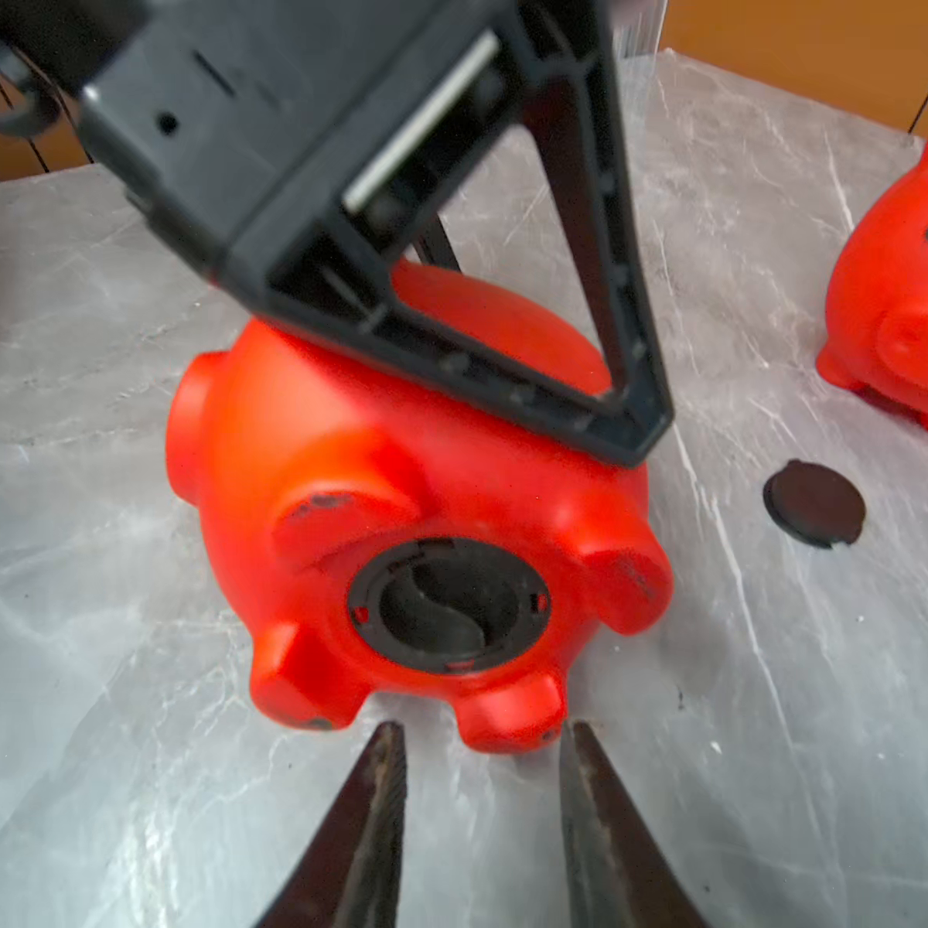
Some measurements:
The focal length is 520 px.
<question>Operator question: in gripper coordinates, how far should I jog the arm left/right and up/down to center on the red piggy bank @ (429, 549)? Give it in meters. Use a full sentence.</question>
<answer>The alignment correction needed for the red piggy bank @ (429, 549) in the gripper's own frame is 0.011 meters to the left and 0.027 meters up.</answer>
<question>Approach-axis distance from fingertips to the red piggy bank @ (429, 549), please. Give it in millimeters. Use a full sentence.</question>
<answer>The remaining forward travel before the fingers are even with the red piggy bank @ (429, 549) is 20 millimeters.</answer>
